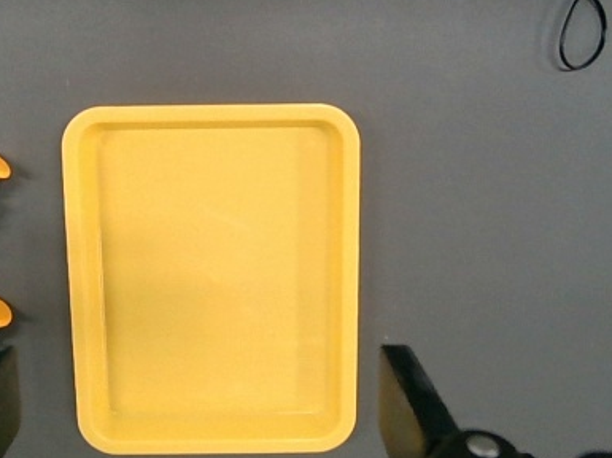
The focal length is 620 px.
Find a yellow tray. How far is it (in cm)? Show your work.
Position in the image: (213, 223)
Opposite edges: (210, 105), (210, 452)
Apparent size = 452 − 105 = 347 px
Real size ≈ 33.1 cm
Distance = focal length × real size ÷ apparent size = 620 × 33.1 ÷ 347 = 59.1 cm
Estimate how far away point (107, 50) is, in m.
0.57
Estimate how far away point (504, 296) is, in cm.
59.5
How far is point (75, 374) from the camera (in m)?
0.58
